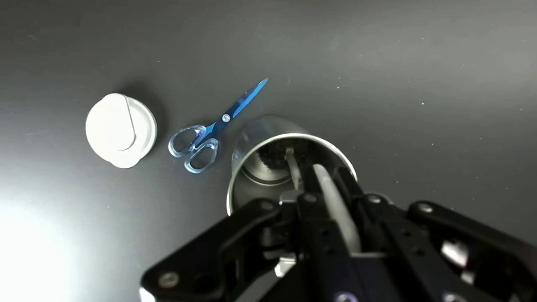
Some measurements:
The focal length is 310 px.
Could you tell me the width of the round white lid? 8.8 centimeters.
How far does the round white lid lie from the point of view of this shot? 39.3 centimeters.
